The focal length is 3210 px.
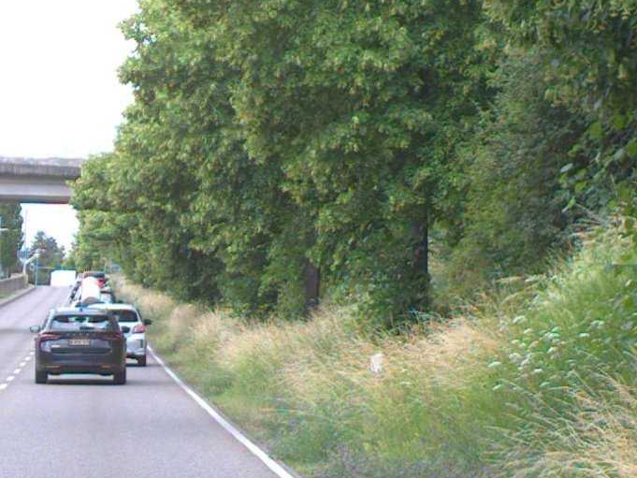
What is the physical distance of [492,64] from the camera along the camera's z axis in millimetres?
39409

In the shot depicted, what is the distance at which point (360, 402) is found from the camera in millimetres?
32231

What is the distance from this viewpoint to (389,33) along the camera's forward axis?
129ft

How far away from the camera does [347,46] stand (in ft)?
129

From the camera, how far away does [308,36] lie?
131ft

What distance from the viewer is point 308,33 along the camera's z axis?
40.0 metres

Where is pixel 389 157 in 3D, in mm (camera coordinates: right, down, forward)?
(872, -995, 39521)

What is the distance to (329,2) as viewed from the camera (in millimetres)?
39989

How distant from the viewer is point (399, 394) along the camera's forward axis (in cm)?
3025

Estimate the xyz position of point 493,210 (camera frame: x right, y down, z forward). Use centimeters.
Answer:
(212, -34, 3921)

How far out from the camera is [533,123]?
3509cm

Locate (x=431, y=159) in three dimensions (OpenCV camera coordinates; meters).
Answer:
(1.42, -0.99, 40.49)
